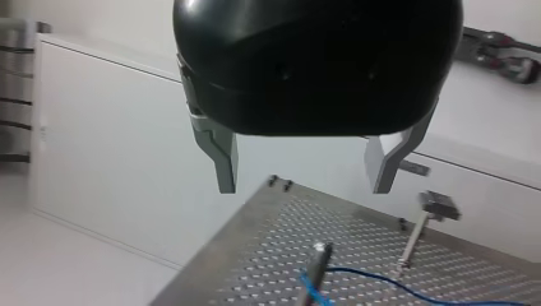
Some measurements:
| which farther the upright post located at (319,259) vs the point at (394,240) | The point at (394,240) |
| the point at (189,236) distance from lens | 54.8 in |
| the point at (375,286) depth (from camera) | 18.9 in |
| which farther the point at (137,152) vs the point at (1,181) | The point at (1,181) |
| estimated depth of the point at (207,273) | 16.7 in |
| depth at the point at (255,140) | 48.1 in |
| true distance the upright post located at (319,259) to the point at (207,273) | 9.1 in |
